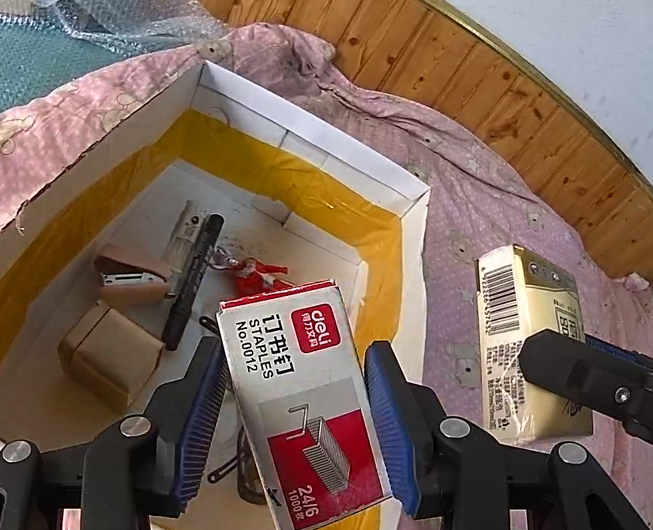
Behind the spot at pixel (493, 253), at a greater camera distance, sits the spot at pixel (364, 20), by 16 inches.
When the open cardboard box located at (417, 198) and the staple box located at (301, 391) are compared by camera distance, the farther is the open cardboard box.
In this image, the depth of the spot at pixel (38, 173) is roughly 11 inches.
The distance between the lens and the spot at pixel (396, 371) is 4 inches.
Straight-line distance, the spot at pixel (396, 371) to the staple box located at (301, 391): 1 inch.
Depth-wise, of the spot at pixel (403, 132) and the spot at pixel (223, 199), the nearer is the spot at pixel (223, 199).
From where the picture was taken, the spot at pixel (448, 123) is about 25 inches away.
